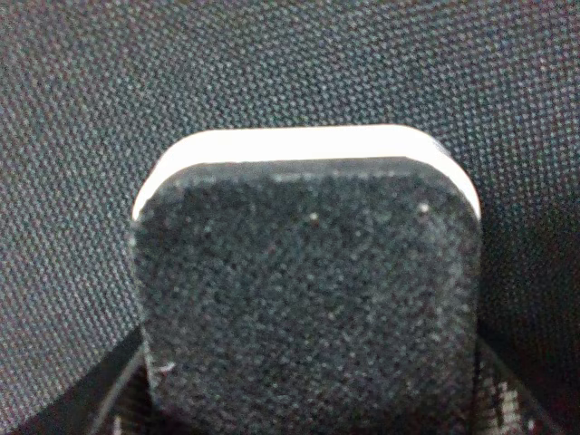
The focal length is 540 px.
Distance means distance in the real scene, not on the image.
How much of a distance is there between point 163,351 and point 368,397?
3.6 centimetres

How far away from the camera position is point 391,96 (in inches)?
4.73

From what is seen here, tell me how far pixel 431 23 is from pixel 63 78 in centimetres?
8.0

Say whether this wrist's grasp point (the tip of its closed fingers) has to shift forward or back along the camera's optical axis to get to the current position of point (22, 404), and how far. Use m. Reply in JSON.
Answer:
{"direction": "forward", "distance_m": 0.022}

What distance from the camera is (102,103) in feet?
0.40

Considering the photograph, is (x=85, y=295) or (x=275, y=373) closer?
(x=275, y=373)

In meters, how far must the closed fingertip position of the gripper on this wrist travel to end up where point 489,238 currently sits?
0.05

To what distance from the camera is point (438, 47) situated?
0.12 meters

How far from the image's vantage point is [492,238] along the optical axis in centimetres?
12.8

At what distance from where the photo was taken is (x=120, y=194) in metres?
0.13

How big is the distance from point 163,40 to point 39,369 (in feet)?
0.28

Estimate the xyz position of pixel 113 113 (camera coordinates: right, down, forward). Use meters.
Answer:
(-0.039, -0.024, 0.122)

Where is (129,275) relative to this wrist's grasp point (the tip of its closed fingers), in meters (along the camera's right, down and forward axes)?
(-0.043, -0.018, 0.012)

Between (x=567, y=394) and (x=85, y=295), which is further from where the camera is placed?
(x=85, y=295)

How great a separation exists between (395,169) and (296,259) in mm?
21

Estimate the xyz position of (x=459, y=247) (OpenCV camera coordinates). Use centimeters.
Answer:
(2.7, 0.4, 8.5)

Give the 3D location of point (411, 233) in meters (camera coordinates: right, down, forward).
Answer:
(0.019, 0.002, 0.084)

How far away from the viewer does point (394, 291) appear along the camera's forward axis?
0.09 m

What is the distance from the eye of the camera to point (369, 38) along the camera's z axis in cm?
11.7

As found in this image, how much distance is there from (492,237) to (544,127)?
0.088 feet

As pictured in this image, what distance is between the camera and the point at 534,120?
12.1 cm

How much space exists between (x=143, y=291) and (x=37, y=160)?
5.5cm

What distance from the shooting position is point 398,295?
8.7cm

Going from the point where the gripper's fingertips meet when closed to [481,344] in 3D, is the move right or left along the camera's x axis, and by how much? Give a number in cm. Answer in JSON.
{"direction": "right", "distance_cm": 3.2}
